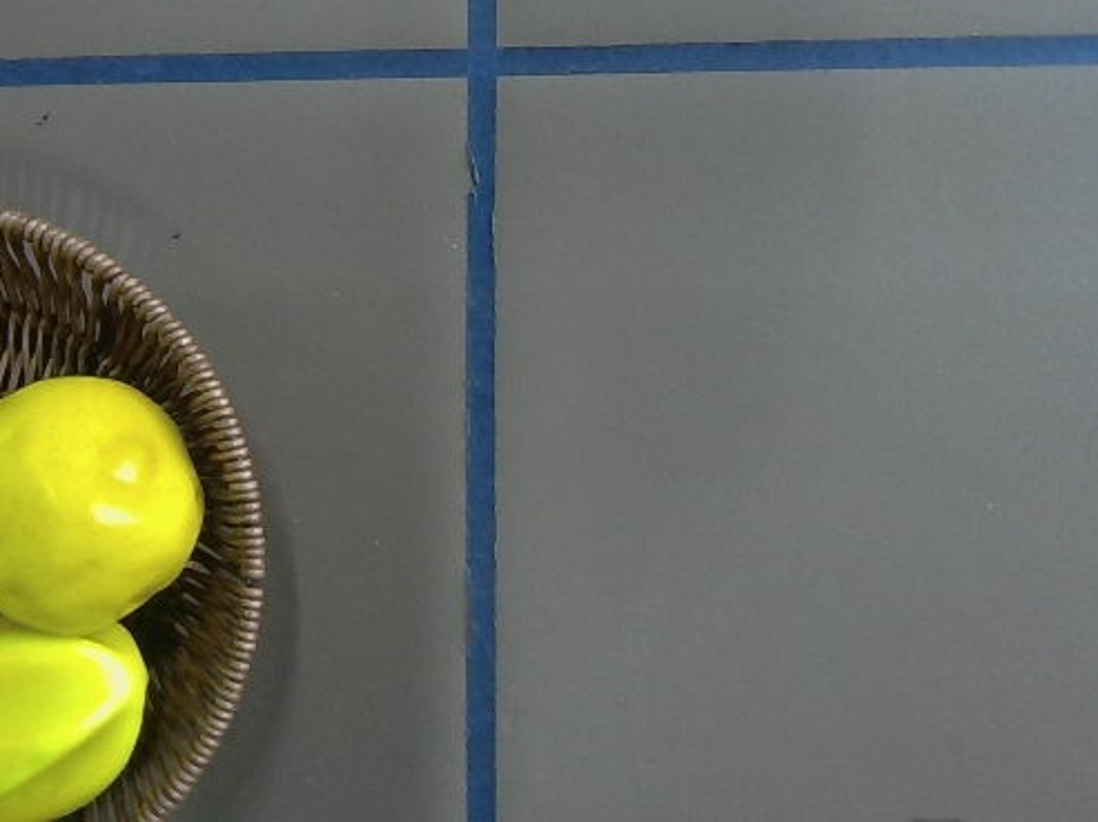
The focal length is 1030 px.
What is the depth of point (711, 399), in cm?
35.6
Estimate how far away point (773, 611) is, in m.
0.354
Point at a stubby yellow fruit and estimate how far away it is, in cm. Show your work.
Location: (76, 493)
Edges: (47, 631), (106, 379)
Size in pixels = √((106 − 47)² + (631 − 379)²) = 259 px
True size ≈ 7.5 cm
Distance = focal length × true size / size in pixels = 1030 × 7.5 / 259 = 29.8 cm
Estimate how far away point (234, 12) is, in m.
0.368
